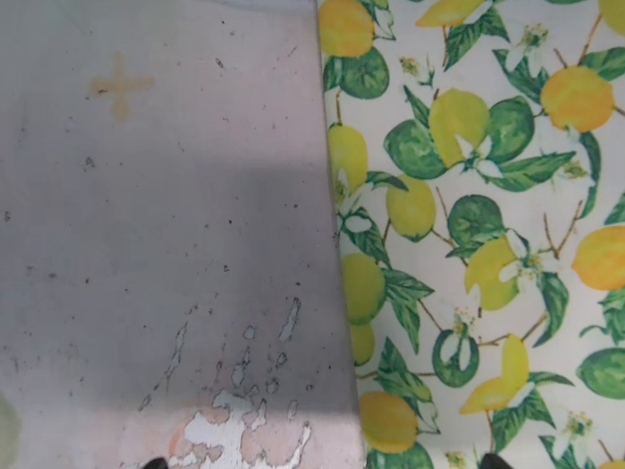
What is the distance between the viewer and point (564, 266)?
0.130 metres

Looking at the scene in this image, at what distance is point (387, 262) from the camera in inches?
5.31

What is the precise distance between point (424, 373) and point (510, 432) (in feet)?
0.126

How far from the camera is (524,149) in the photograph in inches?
5.23

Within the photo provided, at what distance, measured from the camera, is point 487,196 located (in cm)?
13.4

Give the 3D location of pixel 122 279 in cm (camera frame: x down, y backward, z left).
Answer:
(1.7, -14.0, 7.3)

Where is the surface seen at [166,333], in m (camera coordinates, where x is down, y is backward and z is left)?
(0.036, -0.139, 0.056)

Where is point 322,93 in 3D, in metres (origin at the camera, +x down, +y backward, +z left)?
(-0.050, -0.139, -0.004)

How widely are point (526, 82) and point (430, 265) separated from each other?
74 mm

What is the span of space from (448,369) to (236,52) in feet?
0.458

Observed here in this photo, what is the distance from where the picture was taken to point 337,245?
136mm

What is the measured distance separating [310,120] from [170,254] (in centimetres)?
7.3

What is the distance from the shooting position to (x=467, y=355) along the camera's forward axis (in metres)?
0.131

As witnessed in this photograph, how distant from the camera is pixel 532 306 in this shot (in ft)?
0.427

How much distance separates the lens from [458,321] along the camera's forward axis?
13.2cm

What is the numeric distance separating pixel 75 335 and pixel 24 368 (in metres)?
0.023

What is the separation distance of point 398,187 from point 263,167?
0.172 feet

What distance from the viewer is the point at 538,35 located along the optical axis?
0.134 meters
